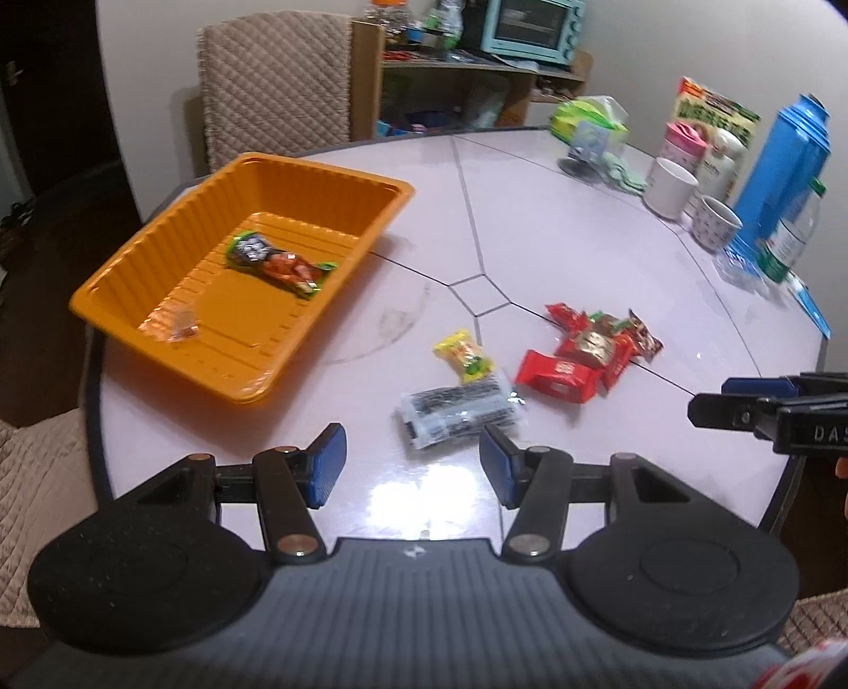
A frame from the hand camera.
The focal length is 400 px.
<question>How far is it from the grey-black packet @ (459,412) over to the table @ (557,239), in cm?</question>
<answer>30.2 cm</answer>
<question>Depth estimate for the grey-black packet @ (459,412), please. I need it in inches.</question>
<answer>10.5 in</answer>
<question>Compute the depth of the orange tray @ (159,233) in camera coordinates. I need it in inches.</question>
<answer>12.1 in</answer>
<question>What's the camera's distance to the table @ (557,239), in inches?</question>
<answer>18.3 in</answer>
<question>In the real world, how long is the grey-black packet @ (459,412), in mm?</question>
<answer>79 mm</answer>
